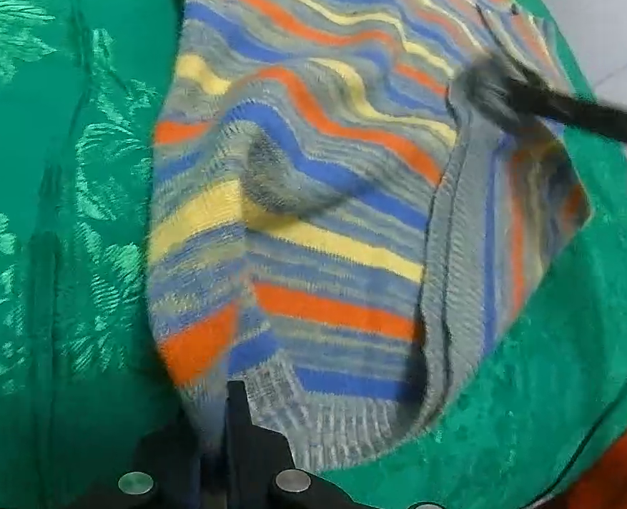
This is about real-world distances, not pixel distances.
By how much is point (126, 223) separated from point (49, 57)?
0.073m

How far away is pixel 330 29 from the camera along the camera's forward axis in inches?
8.34

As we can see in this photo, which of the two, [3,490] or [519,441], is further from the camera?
[519,441]

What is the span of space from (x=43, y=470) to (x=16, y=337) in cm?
4.0

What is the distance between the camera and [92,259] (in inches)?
4.71

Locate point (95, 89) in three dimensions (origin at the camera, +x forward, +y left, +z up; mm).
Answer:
(135, 74, 60)

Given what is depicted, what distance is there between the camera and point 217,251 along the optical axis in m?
0.130

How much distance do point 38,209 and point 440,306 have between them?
0.165 meters

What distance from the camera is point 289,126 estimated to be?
0.532 ft

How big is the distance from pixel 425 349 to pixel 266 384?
0.079m

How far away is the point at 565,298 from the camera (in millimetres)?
293

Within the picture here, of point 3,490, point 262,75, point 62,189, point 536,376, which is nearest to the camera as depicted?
point 3,490

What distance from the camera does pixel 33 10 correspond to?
12.9cm

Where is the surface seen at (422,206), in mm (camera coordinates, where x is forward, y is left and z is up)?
(208, -53, 23)

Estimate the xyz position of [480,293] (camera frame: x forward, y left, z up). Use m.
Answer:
(0.211, -0.085, -0.018)

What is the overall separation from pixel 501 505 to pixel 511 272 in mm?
131

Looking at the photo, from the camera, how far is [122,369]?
116 mm

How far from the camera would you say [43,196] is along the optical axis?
11.6cm

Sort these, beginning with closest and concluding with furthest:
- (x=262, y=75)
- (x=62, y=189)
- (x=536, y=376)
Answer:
1. (x=62, y=189)
2. (x=262, y=75)
3. (x=536, y=376)

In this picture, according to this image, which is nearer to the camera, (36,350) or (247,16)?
(36,350)

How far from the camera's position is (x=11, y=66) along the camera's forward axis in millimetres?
119
